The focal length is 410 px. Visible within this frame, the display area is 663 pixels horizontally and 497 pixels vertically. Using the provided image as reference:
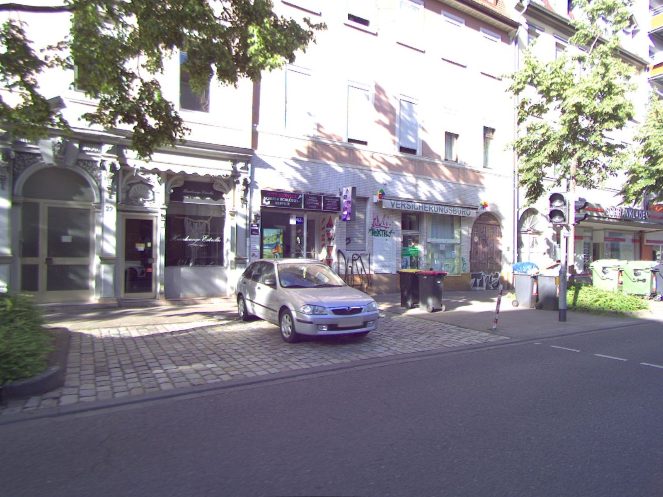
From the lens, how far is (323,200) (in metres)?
14.0

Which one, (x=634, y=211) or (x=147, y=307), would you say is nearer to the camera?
(x=147, y=307)

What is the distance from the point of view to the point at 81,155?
10.2 meters

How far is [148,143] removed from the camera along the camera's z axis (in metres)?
7.14

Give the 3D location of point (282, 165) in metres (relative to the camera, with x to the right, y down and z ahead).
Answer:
(-1.58, -2.59, 13.22)

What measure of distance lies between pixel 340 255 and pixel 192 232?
16.6 feet

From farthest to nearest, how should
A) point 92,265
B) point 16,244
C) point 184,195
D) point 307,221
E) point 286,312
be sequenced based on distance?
point 307,221 → point 184,195 → point 92,265 → point 16,244 → point 286,312

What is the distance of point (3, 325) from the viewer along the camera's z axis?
4892 millimetres

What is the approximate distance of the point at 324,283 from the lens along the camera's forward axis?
25.2 feet

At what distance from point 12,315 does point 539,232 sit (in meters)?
21.9

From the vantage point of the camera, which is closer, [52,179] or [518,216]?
[52,179]

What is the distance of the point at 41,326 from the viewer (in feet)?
18.1

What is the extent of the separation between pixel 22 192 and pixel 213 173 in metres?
4.71

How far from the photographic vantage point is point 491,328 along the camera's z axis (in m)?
8.61

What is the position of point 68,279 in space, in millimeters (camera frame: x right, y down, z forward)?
(-6816, 772, 10353)

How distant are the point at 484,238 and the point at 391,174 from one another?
6.16m

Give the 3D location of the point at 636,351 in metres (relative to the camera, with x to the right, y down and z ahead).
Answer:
(4.97, 1.62, 6.79)

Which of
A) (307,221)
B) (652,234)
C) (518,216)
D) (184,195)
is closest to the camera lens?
(184,195)

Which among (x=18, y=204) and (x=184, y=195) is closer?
(x=18, y=204)

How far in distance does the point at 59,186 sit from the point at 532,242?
68.3 feet

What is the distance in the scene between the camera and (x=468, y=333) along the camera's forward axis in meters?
7.97

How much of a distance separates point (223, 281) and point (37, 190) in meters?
5.31

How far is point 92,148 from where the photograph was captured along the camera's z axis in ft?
33.8
